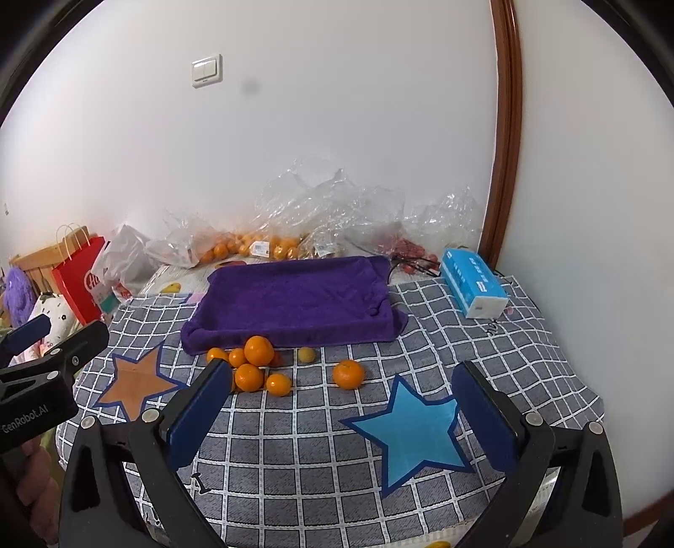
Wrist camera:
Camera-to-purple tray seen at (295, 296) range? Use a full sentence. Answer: The purple tray seen at (295, 296) is at a depth of 49.7 centimetres.
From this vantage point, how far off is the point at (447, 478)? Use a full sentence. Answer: The camera sees the point at (447, 478) at a depth of 22.1 centimetres.
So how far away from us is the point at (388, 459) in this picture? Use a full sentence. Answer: The estimated depth of the point at (388, 459) from the camera is 24.8 centimetres.
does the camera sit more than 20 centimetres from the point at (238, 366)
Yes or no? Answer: yes
